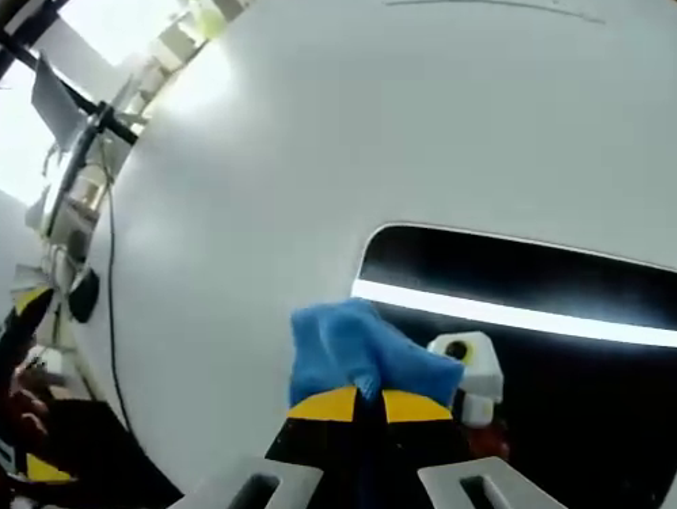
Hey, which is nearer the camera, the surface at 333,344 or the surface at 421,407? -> the surface at 421,407
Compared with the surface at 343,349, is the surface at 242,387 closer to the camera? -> no
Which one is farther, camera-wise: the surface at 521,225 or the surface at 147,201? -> the surface at 147,201
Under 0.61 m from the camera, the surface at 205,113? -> yes
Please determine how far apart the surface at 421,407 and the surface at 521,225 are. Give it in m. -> 0.108 m
